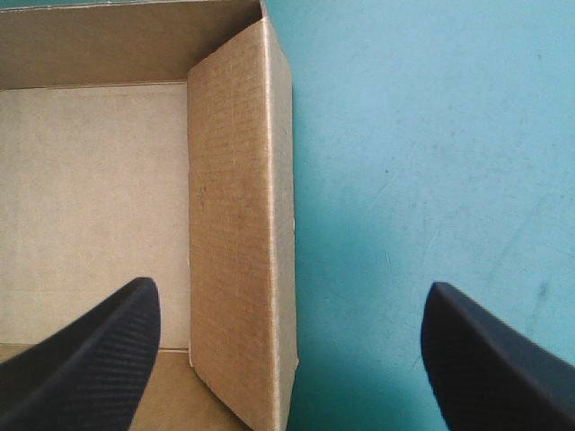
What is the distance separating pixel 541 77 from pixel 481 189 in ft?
0.26

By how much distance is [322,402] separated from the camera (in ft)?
0.93

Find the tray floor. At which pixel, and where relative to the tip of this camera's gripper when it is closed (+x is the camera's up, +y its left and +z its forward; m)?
(91, 198), offset (0.029, 0.135, 0.184)

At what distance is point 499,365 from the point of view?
0.271 feet

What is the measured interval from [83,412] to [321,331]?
0.719ft

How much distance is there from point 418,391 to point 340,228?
111 mm

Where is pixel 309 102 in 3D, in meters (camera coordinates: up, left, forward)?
(0.061, -0.015, 0.293)

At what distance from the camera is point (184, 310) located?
0.972 feet

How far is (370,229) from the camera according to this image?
28.6 cm

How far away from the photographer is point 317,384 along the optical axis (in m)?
0.28

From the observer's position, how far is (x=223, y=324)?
0.747 feet

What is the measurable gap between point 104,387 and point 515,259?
25.6 cm

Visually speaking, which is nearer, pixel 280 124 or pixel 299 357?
pixel 280 124

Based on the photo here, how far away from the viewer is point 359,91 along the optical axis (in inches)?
11.41

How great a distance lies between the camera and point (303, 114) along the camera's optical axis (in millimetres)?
294

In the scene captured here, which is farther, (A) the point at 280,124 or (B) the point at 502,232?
(B) the point at 502,232

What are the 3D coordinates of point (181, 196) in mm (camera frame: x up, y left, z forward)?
(-1, 70, 300)
